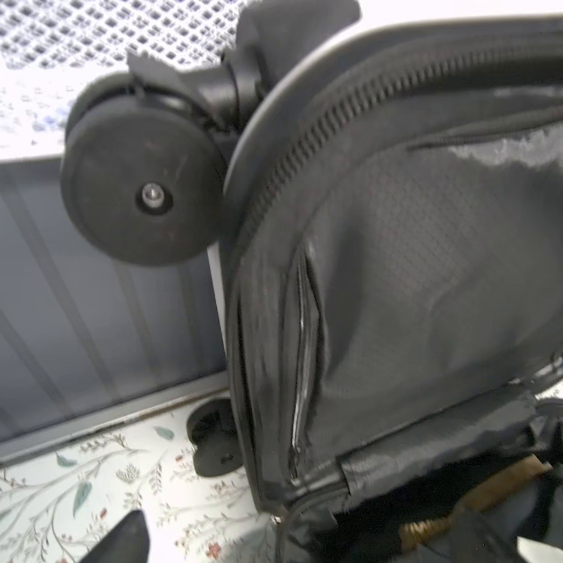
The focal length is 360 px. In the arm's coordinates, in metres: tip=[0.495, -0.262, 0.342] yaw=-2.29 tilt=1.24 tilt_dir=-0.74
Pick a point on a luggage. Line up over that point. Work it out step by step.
Luggage: at (486, 182)
Going straight down, the gripper lands: below the picture
Offset right in the picture: about 0.072 m
Offset up in the picture: about 0.106 m
Picture right, in the arm's axes = (cos(yaw), sin(yaw)) = (cos(-2.29), sin(-2.29)) = (-0.659, -0.752)
Picture up, in the arm's axes = (-sin(yaw), cos(yaw)) = (0.752, -0.659)
Move = offset right * picture right + offset up * picture up = 0.072 * (-0.659, -0.752) + 0.106 * (0.752, -0.659) = (0.032, -0.124) m
Target = tip + move = (0.495, -0.262) + (0.032, -0.124) = (0.527, -0.386) m
Distance to move = sqrt(0.032^2 + (-0.124)^2) = 0.128 m
Lined up before moving (within 0.02 m)? 0.128 >= 0.02, so no
